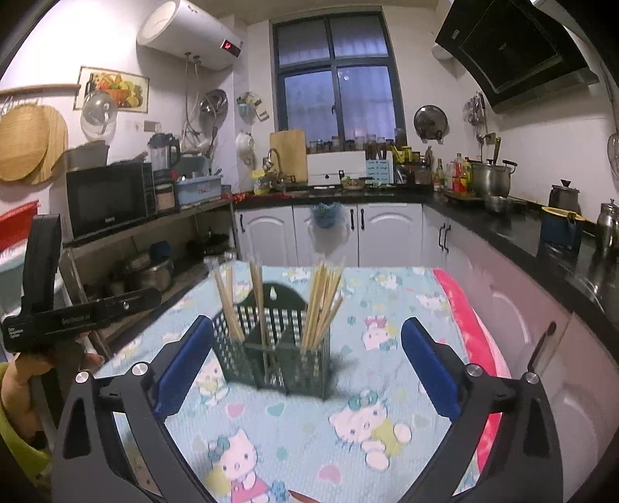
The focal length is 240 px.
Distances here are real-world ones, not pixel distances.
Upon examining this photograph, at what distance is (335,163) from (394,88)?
0.91 metres

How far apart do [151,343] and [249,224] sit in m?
1.24

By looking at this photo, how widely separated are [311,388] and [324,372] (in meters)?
0.04

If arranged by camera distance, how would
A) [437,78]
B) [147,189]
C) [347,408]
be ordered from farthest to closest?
[437,78] > [147,189] > [347,408]

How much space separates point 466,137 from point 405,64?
82.2 centimetres

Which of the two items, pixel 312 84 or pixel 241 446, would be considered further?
pixel 312 84

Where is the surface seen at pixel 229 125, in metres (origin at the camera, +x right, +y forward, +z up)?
(-0.635, 1.666, 1.049)

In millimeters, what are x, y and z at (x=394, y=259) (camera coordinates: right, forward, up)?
(557, 1450, -33)

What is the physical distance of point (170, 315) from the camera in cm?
55.6

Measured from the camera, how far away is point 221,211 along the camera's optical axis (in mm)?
1601

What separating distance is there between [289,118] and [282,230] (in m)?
1.18

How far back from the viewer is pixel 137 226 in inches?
32.47

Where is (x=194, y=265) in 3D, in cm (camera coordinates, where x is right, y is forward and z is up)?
(-68.7, 133.1, -6.9)

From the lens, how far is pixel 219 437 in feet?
0.79

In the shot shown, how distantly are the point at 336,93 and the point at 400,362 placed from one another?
217.3cm

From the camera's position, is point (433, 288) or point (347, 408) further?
point (433, 288)

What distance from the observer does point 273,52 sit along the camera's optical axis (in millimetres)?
1672

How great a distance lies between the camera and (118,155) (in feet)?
3.16

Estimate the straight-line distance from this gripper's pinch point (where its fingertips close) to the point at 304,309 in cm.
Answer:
22.4

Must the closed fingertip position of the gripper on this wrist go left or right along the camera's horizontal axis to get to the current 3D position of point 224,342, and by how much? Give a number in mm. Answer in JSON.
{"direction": "left", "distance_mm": 122}

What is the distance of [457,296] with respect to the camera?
0.52 m

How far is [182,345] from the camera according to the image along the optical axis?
0.276 ft

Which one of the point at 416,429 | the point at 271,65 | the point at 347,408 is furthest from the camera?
the point at 271,65

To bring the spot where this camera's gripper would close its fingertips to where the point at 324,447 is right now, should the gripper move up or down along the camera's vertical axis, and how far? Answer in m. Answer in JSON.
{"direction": "down", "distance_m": 0.210}

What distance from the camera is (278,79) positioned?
71.59 inches

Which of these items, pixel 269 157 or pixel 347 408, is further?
pixel 269 157

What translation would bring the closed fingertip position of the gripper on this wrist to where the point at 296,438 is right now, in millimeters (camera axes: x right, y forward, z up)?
(-15, 116, -207)
